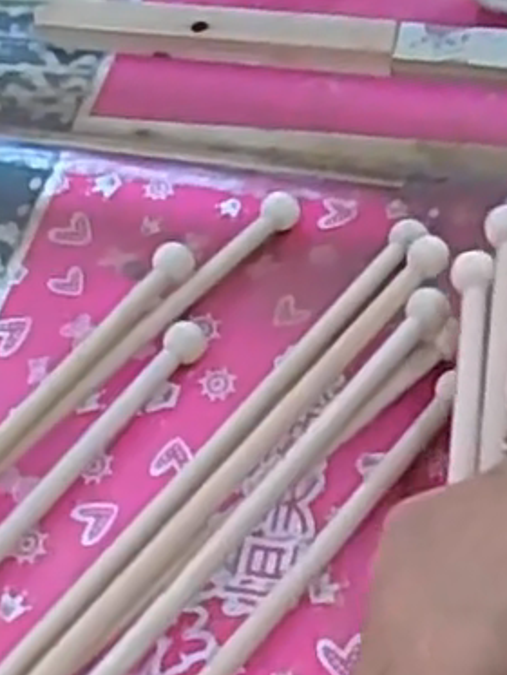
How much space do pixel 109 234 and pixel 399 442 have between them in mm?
192

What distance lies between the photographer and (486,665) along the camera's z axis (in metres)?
0.34

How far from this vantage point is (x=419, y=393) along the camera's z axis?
19.98 inches

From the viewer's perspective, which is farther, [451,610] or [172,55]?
[172,55]

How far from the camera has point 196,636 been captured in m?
0.46

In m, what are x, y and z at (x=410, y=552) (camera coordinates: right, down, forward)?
(0.049, 0.067, 0.367)

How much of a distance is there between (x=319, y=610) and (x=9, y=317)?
8.27 inches

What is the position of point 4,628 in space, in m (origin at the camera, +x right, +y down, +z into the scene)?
(-0.098, 0.114, 0.474)

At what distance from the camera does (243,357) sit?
20.88 inches

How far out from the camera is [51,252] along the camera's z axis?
0.58 m

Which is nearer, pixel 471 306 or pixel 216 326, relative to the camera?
pixel 471 306

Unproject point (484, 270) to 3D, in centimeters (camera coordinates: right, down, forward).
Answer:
(9.5, -2.8, 47.2)

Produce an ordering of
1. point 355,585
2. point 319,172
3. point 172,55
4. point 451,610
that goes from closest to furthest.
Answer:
point 451,610 → point 355,585 → point 319,172 → point 172,55

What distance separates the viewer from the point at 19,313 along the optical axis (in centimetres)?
56.2

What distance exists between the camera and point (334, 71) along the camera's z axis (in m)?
0.63

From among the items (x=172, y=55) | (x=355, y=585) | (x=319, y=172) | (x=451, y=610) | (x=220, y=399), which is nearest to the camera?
(x=451, y=610)

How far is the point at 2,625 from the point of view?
47.5 cm

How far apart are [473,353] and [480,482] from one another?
0.09m

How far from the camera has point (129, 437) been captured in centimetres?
51.5

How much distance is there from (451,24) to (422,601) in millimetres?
376

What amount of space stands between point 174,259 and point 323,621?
0.585ft

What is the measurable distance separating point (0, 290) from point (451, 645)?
30.9 cm

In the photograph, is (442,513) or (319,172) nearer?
(442,513)
